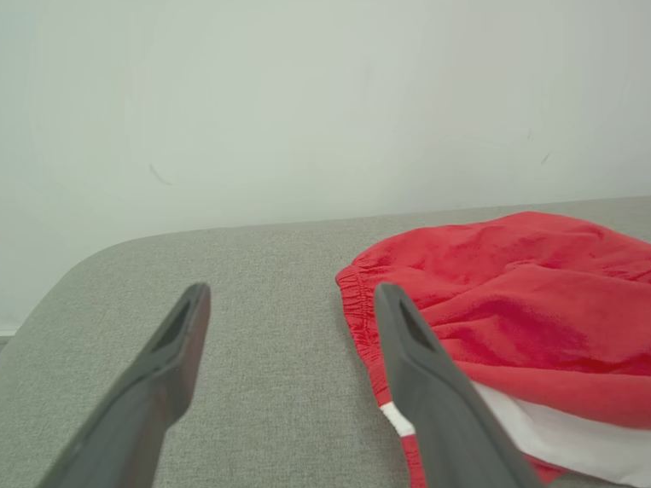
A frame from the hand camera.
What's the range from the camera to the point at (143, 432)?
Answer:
About 66 mm from the camera.
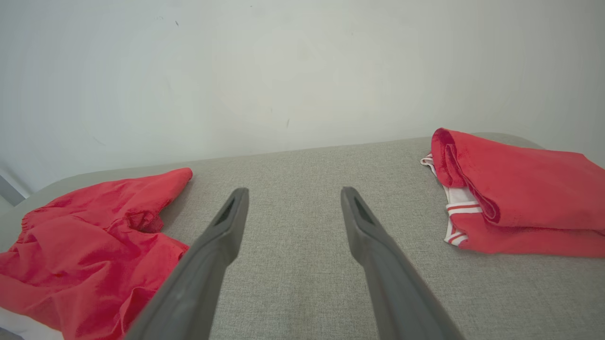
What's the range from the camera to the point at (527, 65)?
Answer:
About 434 mm from the camera.
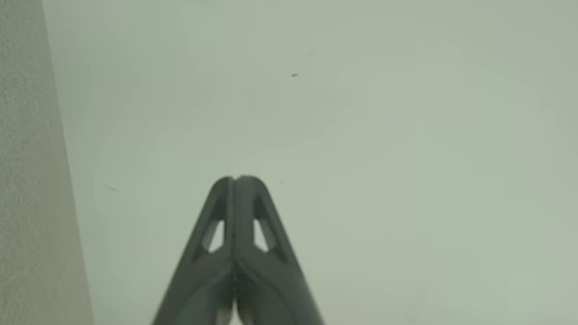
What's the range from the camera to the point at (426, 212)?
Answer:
About 678 mm from the camera.
